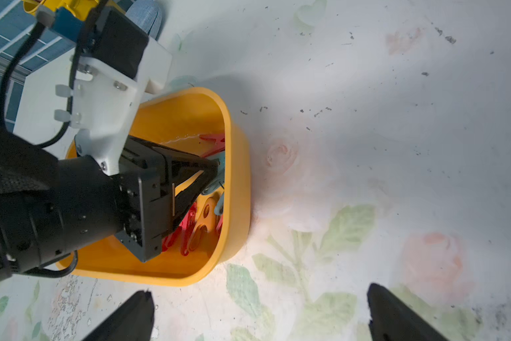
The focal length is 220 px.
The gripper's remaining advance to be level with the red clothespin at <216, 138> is 18.4 centimetres.
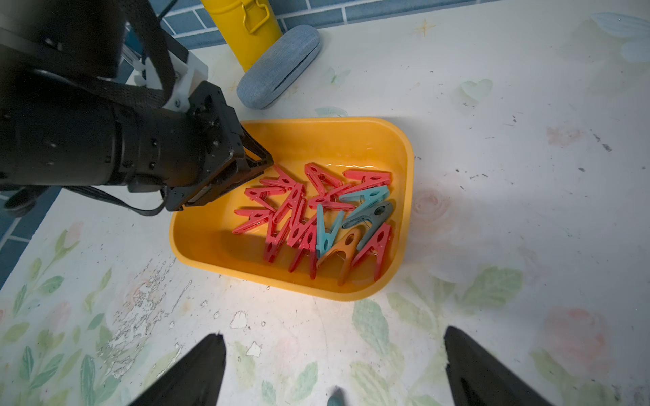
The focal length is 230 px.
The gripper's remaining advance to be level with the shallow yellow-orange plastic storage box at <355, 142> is 20.5 centimetres.
